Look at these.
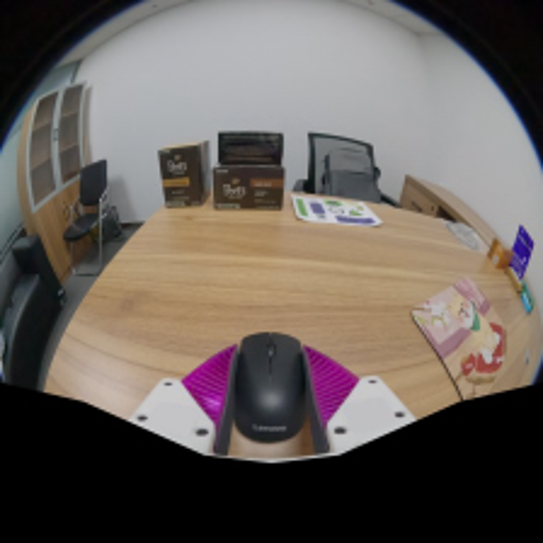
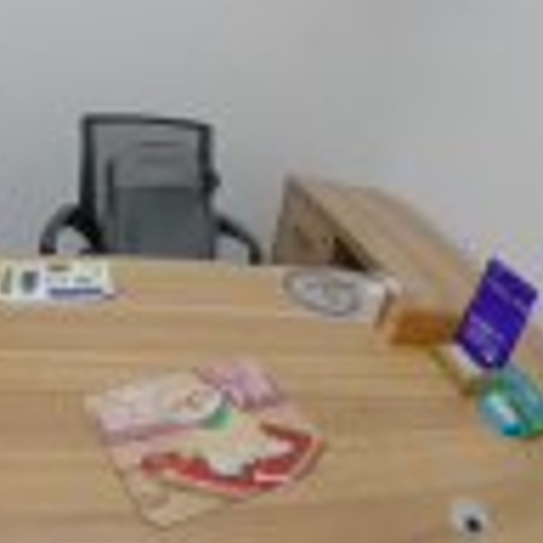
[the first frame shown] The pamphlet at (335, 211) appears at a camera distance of 0.46 meters.
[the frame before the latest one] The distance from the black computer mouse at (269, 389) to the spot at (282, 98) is 1.64 meters.
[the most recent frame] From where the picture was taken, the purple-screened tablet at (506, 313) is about 0.87 meters away.
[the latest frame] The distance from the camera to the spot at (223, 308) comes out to 0.83 meters.
